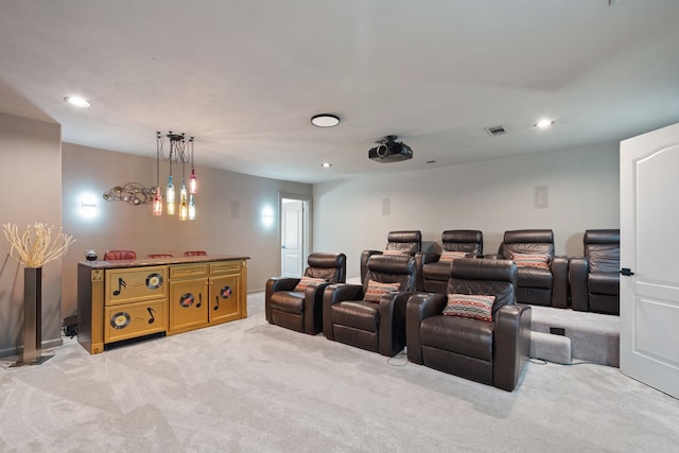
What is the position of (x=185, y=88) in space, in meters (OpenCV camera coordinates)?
(-1.34, -1.20, 2.76)

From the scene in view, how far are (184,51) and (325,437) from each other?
8.96 feet

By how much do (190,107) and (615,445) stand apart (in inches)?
167

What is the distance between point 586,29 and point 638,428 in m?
2.59

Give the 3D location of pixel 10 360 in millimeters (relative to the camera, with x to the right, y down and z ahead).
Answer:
(-3325, 1349, 3207)

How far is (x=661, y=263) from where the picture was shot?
8.48 ft

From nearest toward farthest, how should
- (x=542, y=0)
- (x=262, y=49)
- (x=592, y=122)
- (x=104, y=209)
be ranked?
(x=542, y=0) → (x=262, y=49) → (x=592, y=122) → (x=104, y=209)

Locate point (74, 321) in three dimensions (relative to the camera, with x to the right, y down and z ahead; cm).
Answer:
(-337, 121, 404)

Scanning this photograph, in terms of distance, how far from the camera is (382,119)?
3.52 m

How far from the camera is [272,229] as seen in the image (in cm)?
715

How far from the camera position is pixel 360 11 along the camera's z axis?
1.79 meters

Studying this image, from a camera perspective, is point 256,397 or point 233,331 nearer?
point 256,397

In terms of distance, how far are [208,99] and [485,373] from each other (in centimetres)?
348

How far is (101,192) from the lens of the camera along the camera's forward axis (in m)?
4.75

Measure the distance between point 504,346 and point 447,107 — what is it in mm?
2275

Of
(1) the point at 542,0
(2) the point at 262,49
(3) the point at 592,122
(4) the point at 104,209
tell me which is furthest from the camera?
(4) the point at 104,209

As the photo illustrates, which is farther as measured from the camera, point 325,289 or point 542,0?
point 325,289

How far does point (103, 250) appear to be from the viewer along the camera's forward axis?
4754mm

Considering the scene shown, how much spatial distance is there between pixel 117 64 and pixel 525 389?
161 inches

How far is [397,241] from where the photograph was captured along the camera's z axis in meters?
6.23

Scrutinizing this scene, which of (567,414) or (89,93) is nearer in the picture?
(567,414)

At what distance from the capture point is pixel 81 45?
2115 mm

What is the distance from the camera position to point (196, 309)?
4.23 meters
